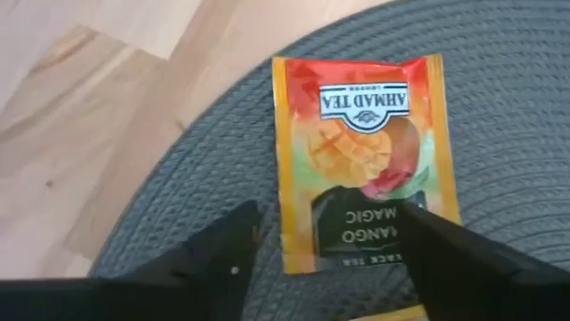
If I'm the end effector, what's the offset to the orange tea sachet located at (366, 157) from my fingertips?
A: 1.2 cm right, 2.0 cm up and 0.5 cm forward
B: 1.2 cm right, 2.0 cm down and 0.5 cm forward
A

